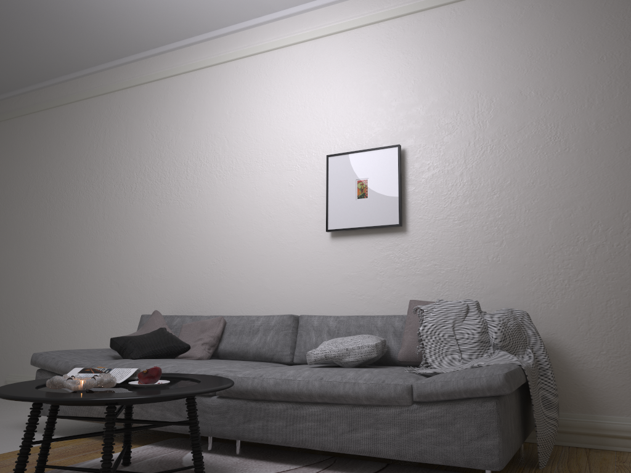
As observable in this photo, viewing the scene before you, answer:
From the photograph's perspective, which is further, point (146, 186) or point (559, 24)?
point (146, 186)

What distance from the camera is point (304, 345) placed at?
3.57 m

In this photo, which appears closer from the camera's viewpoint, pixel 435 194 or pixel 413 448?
pixel 413 448

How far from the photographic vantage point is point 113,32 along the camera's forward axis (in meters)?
4.79

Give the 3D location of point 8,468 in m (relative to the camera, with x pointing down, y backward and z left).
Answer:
(1.12, -2.64, 1.59)

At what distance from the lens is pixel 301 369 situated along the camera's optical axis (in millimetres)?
2863

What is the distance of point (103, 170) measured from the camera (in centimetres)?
523

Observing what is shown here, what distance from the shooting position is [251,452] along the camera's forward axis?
2.90m

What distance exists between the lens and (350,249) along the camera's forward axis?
12.9ft

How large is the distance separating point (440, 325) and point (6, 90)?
5568mm

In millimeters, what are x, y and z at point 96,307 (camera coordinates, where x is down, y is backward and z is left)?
(644, -5022, 2216)

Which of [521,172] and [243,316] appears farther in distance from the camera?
[243,316]

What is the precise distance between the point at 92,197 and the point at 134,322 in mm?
1354

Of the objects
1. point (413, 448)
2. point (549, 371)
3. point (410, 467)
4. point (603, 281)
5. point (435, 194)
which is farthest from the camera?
point (435, 194)

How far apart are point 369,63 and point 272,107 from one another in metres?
0.88

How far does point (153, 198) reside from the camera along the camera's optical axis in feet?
16.0

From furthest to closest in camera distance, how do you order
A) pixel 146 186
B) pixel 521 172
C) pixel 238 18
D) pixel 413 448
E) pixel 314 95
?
pixel 146 186, pixel 238 18, pixel 314 95, pixel 521 172, pixel 413 448

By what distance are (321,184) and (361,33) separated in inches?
46.6

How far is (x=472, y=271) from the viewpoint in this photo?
3506mm

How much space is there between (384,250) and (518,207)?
0.93 metres

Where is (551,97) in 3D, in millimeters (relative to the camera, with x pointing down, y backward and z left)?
(-881, -3430, -1347)

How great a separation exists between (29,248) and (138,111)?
1872 millimetres

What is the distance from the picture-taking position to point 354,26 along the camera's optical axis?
13.6 ft
